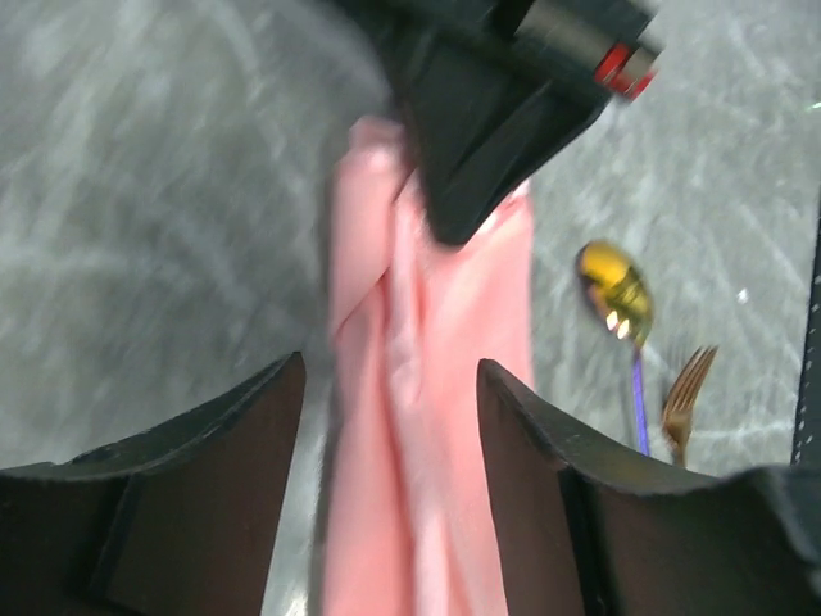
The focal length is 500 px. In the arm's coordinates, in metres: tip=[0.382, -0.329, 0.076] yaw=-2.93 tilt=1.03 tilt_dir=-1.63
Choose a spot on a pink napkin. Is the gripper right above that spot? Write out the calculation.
Pink napkin: at (423, 308)
Going straight down, the gripper lands at: (339, 366)
Gap right in the image ≈ 0.032 m
Gap up in the image ≈ 0.024 m
Image right, in the arm's axes = (cos(yaw), sin(yaw)) = (cos(-2.93), sin(-2.93)) = (-0.978, -0.210)
Image up, in the arm's axes = (-sin(yaw), cos(yaw)) = (0.210, -0.978)
Move = gap right · image right + gap up · image up = 0.032 · (-0.978, -0.210) + 0.024 · (0.210, -0.978) = (-0.026, -0.030) m
Target = tip + move = (0.382, -0.329) + (-0.026, -0.030) = (0.356, -0.359) m
Distance to move = √((-0.026)² + (-0.030)²) = 0.040 m
Lined up (within 0.02 m)? 0.040 ≥ 0.02, so no
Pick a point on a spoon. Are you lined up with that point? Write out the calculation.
Spoon: at (608, 272)
Going straight down, the gripper lands at: (339, 366)
Gap right in the image ≈ 0.140 m
Gap up in the image ≈ 0.048 m
Image right, in the arm's axes = (cos(yaw), sin(yaw)) = (cos(-2.93), sin(-2.93)) = (-0.978, -0.210)
Image up, in the arm's axes = (-sin(yaw), cos(yaw)) = (0.210, -0.978)
Move = gap right · image right + gap up · image up = 0.140 · (-0.978, -0.210) + 0.048 · (0.210, -0.978) = (-0.127, -0.076) m
Target = tip + move = (0.382, -0.329) + (-0.127, -0.076) = (0.255, -0.405) m
Distance to move = √((-0.127)² + (-0.076)²) = 0.148 m
Lined up (within 0.02 m)? 0.148 ≥ 0.02, so no
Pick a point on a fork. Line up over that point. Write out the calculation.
Fork: at (676, 416)
Going straight down, the gripper lands at: (339, 366)
Gap right in the image ≈ 0.200 m
Gap up in the image ≈ -0.029 m
Image right, in the arm's axes = (cos(yaw), sin(yaw)) = (cos(-2.93), sin(-2.93)) = (-0.978, -0.210)
Image up, in the arm's axes = (-sin(yaw), cos(yaw)) = (0.210, -0.978)
Move = gap right · image right + gap up · image up = 0.200 · (-0.978, -0.210) + (-0.029) · (0.210, -0.978) = (-0.202, -0.014) m
Target = tip + move = (0.382, -0.329) + (-0.202, -0.014) = (0.180, -0.343) m
Distance to move = √((-0.202)² + (-0.014)²) = 0.202 m
Lined up before the move (within 0.02 m)? 0.202 ≥ 0.02, so no
